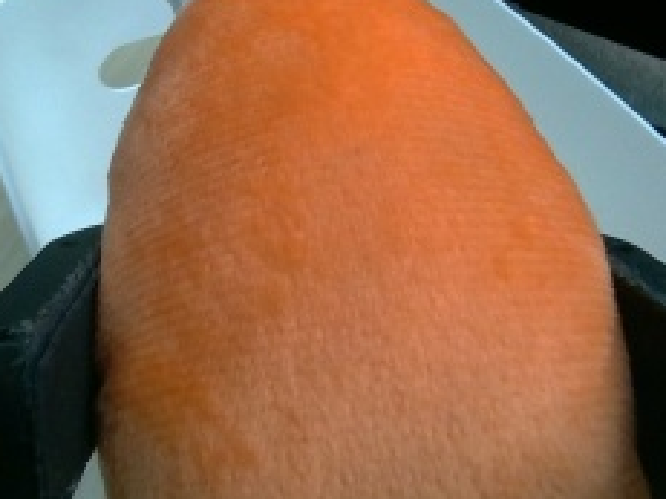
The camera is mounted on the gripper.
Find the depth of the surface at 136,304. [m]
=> 0.067 m
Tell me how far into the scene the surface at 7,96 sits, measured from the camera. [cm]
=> 20.9 cm
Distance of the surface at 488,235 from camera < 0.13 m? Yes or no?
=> Yes
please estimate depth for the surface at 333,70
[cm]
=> 6.7 cm
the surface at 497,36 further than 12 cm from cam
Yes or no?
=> Yes
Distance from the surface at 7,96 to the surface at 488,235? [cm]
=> 20.2 cm
